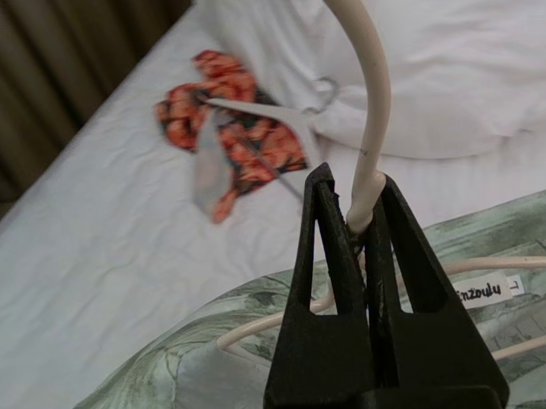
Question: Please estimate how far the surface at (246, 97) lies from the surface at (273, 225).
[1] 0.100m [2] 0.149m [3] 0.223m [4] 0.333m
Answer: [4]

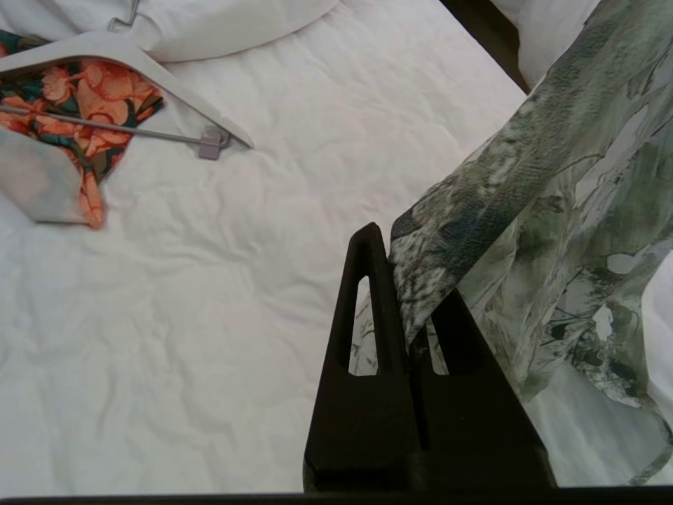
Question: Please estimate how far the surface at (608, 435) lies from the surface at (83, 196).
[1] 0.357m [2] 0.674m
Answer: [2]

